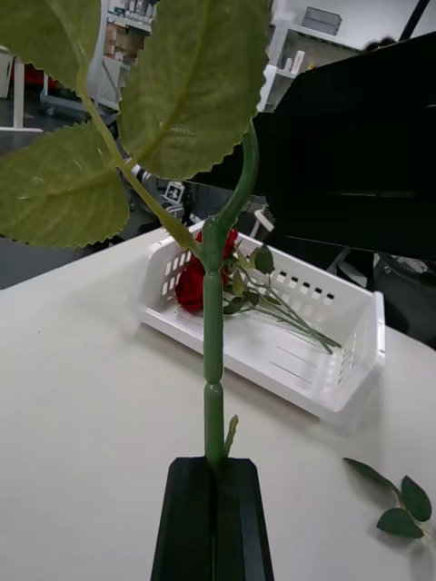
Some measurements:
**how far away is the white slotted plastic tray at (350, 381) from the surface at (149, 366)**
28.5 cm

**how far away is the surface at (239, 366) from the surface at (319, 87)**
41.2 cm

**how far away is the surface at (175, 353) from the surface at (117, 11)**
647.9 cm

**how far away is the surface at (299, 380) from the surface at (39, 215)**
51.9 cm

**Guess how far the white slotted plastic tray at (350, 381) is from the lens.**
50.7 cm

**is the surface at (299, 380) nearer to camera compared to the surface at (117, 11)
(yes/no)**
yes

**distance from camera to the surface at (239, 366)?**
50.2 cm

